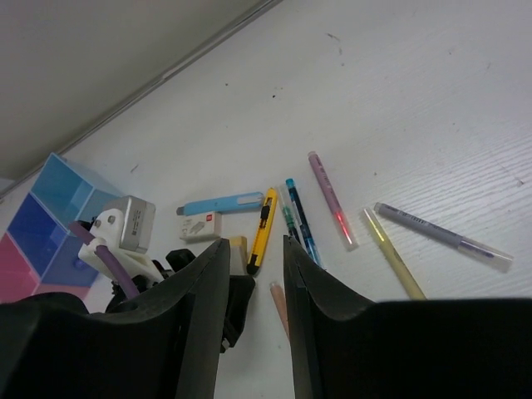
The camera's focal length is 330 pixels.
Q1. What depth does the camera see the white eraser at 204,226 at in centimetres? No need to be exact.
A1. 41

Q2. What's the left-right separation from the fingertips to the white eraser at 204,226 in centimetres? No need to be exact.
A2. 7 left

